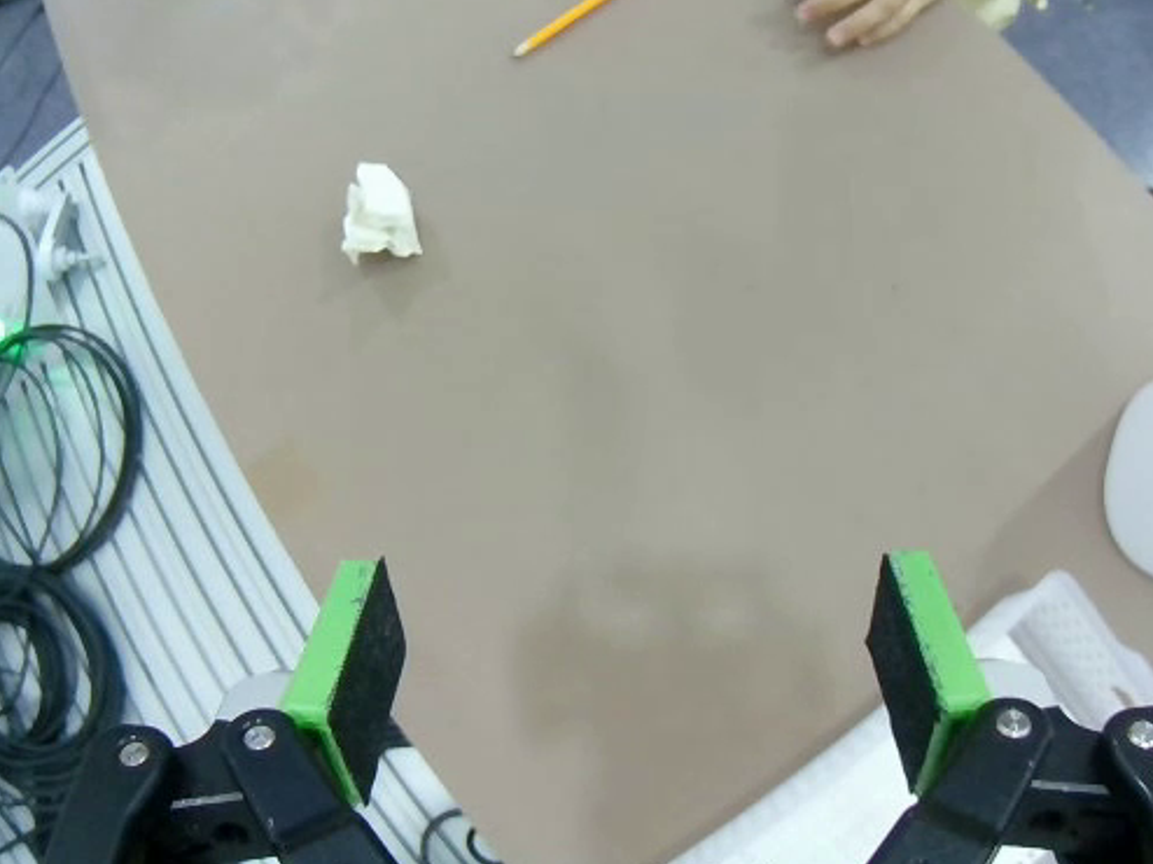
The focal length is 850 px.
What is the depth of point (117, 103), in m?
0.56
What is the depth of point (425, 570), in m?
0.46
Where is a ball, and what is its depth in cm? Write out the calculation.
Pixel: (383, 216)
Edge pixels: (374, 165), (382, 253)
Size in pixels = √((382 − 374)² + (253 − 165)²) = 88 px
True size ≈ 5.4 cm
Distance = focal length × true size / size in pixels = 850 × 5.4 / 88 = 52.2 cm
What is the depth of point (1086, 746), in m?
0.09
